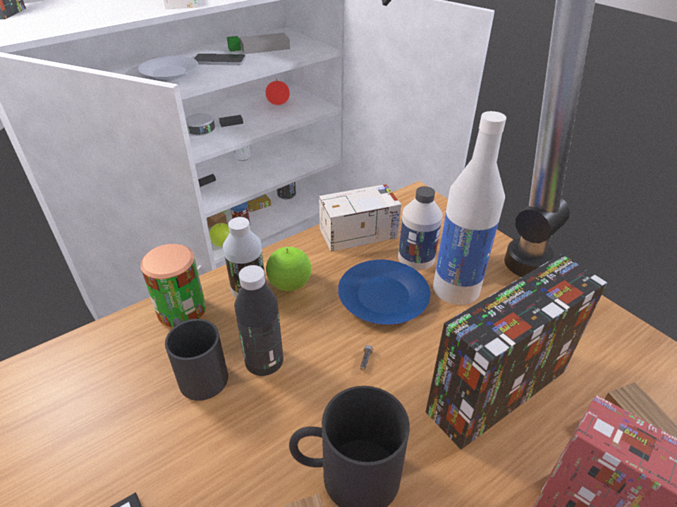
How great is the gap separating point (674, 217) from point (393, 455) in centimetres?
216.5

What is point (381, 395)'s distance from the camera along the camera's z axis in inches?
21.54

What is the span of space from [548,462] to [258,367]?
0.380 metres

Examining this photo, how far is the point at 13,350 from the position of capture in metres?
1.577

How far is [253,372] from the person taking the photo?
69.3 cm

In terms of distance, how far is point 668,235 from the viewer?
2.036m

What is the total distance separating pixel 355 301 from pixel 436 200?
13.53 inches

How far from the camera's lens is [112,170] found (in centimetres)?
100.6

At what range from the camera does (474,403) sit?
1.800 feet

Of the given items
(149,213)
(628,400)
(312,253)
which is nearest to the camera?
(628,400)

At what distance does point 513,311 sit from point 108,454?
50.5 centimetres

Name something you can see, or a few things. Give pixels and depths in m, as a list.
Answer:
- bolt (365, 358): 0.704 m

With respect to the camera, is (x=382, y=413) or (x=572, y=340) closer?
(x=382, y=413)

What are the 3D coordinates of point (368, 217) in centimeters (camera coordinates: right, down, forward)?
(5.2, -6.3, 87.3)

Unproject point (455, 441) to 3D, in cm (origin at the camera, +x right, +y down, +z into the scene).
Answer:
(14.3, 23.0, 61.3)

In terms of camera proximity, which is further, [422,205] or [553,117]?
[422,205]

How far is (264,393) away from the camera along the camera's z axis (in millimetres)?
671

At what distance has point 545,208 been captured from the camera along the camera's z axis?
2.529 feet
